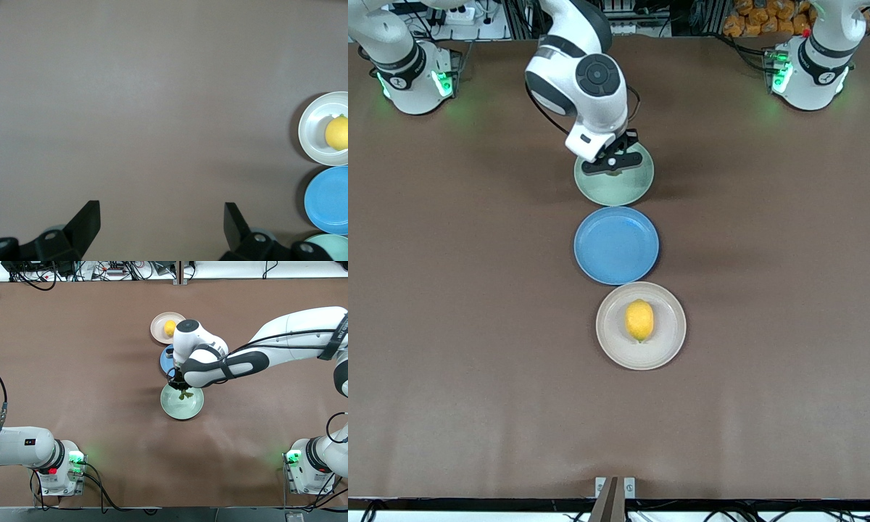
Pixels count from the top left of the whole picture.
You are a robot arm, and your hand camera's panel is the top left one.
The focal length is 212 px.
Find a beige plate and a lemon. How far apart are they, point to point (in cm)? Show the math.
Beige plate: at (312, 130), depth: about 57.4 cm
Lemon: at (338, 133), depth: about 52.3 cm
Offset in the image plane: about 3.2 cm
Depth offset = 57.4 - 52.3 = 5.1 cm
Distance = sqrt(offset in the image plane^2 + depth offset^2) = sqrt(3.2^2 + 5.1^2) = 6.0 cm
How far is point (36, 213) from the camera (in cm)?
67.2
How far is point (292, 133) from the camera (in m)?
0.588
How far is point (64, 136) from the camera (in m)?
0.636
